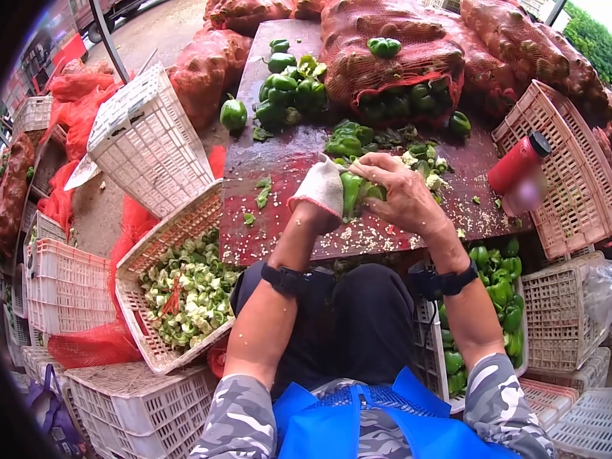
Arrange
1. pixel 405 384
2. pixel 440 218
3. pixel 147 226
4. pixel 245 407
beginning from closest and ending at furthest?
pixel 245 407 < pixel 440 218 < pixel 405 384 < pixel 147 226

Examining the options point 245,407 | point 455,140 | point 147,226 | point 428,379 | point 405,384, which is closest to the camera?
point 245,407

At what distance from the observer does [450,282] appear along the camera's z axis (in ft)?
0.948

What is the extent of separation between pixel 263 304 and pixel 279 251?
0.259 feet

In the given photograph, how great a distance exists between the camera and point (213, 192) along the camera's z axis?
2.126ft

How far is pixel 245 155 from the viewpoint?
57.4 centimetres

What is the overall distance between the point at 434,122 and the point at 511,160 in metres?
0.261

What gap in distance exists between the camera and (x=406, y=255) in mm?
756

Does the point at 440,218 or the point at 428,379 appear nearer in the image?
the point at 440,218

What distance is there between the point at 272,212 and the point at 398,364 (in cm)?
40.8

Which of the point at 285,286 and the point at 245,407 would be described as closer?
the point at 245,407

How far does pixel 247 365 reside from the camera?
0.951 feet

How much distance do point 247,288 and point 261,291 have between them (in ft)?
0.263

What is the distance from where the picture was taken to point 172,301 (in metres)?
0.600

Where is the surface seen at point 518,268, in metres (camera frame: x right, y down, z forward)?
(0.611, 0.123, 0.468)

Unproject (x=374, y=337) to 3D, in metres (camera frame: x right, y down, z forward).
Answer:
(0.112, 0.186, 0.361)

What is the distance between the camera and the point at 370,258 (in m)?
0.827

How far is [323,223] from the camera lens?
0.362 metres

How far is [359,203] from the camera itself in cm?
36.0

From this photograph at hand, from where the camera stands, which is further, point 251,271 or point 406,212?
point 251,271

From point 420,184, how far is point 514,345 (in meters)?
0.617

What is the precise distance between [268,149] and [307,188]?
0.289m

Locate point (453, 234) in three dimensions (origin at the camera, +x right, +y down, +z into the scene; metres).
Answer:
(0.209, 0.008, 0.288)
